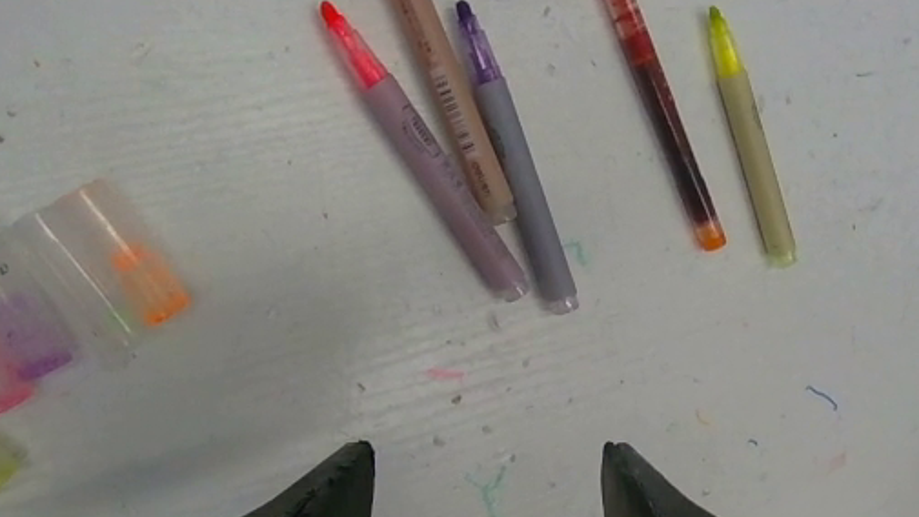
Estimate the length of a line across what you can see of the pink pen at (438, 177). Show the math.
Actual size: about 10.5 cm
Edge pixels: (322, 3), (518, 297)
Size in pixels = sqrt((518 - 322)^2 + (297 - 3)^2) = 353 px
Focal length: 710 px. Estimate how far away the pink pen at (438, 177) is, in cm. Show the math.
Distance = focal length * actual size / size in pixels = 710 * 10.5 / 353 = 21.1 cm
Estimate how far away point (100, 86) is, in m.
0.182
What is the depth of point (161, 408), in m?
0.198
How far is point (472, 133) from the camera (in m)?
0.219
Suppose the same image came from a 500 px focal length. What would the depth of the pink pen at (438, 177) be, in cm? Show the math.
Distance = focal length * actual size / size in pixels = 500 * 10.5 / 353 = 14.9 cm
